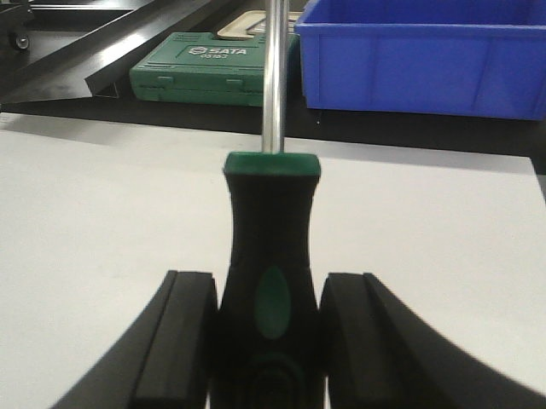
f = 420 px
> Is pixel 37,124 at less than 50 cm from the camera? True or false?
False.
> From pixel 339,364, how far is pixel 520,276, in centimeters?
55.1 cm.
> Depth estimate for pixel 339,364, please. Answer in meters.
0.085 m.
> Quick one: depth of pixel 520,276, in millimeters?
540 mm.
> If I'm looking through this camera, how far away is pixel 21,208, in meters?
0.730 m.
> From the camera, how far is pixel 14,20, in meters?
1.542 m.
